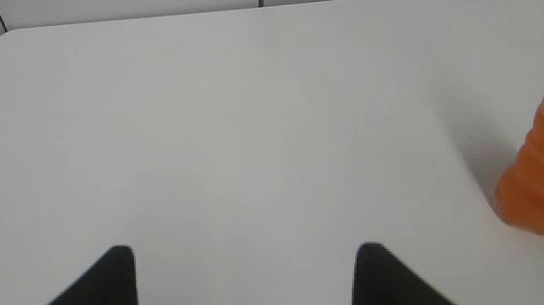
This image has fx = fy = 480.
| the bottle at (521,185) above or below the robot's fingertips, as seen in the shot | above |
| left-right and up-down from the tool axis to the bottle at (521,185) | right 234 mm; down 103 mm |
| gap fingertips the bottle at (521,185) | 366 mm |
